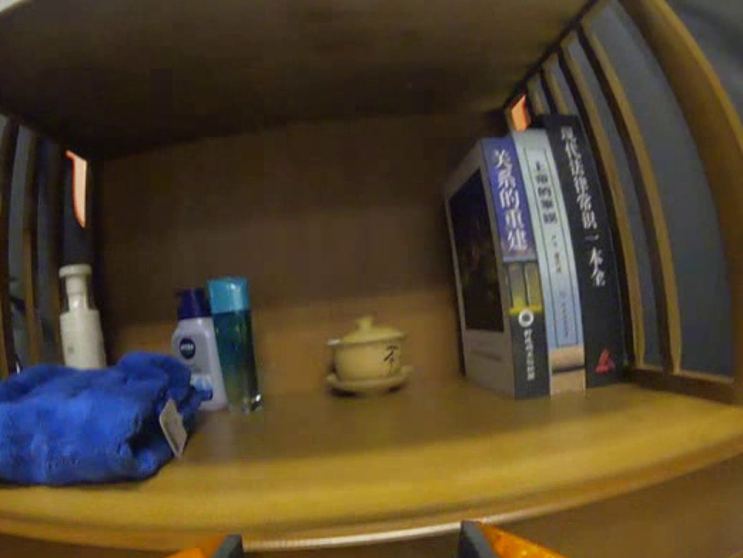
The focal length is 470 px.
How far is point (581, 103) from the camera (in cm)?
33.3
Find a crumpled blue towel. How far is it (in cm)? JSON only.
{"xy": [54, 424], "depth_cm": 22.9}
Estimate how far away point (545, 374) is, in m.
0.356
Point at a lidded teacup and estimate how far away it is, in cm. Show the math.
Location: (368, 356)
Edges: (328, 356), (401, 356)
Apparent span = 401 - 328 = 73 px
True span ≈ 7.4 cm
Depth = focal length * true span / apparent span = 470 * 7.4 / 73 = 47.6 cm
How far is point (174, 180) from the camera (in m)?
0.539
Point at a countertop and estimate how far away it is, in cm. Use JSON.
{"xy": [404, 447], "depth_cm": 27.8}
